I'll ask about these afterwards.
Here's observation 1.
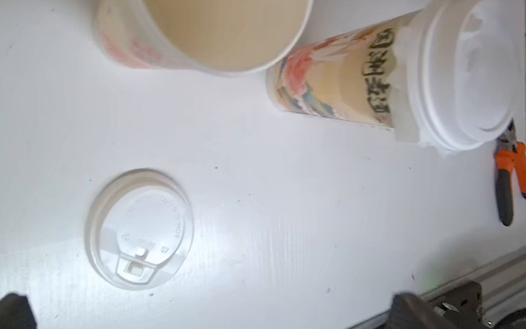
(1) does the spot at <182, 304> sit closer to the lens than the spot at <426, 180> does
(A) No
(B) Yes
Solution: (B)
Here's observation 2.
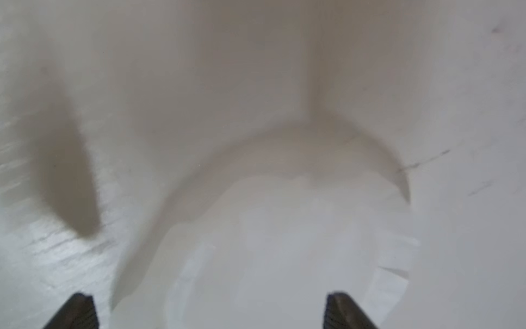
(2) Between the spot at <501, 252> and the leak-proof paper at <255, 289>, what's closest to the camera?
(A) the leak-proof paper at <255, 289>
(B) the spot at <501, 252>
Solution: (A)
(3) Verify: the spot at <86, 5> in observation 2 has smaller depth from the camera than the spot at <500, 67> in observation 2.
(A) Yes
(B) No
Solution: (A)
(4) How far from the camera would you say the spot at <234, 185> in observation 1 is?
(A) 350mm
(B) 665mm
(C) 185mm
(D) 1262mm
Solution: (A)
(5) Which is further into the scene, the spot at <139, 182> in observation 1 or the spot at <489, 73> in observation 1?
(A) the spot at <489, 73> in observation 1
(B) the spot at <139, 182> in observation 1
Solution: (B)
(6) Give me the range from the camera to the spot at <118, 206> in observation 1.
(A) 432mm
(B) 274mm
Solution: (B)
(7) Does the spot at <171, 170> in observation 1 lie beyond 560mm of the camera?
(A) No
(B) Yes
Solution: (A)
